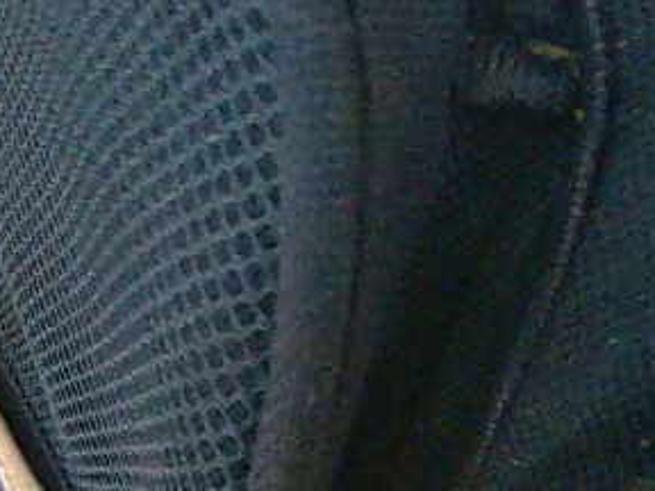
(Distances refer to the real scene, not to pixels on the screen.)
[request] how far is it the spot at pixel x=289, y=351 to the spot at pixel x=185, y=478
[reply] 1.8 centimetres.
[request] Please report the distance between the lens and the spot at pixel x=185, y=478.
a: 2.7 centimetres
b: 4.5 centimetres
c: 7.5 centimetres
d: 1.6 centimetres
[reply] c
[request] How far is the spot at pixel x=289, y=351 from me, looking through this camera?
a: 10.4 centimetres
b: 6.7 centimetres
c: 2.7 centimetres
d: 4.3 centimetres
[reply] b
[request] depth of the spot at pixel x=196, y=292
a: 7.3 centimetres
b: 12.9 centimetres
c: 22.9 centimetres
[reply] a
